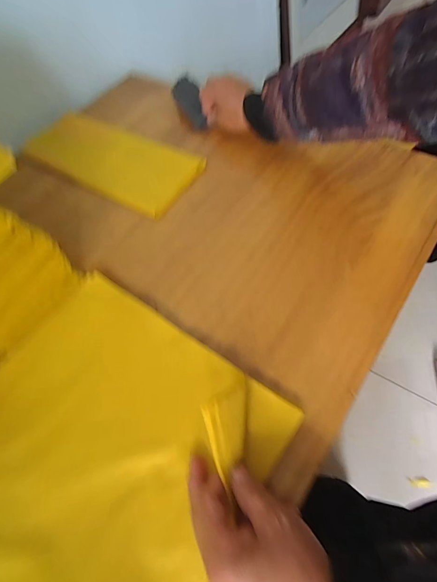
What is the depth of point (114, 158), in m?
0.489
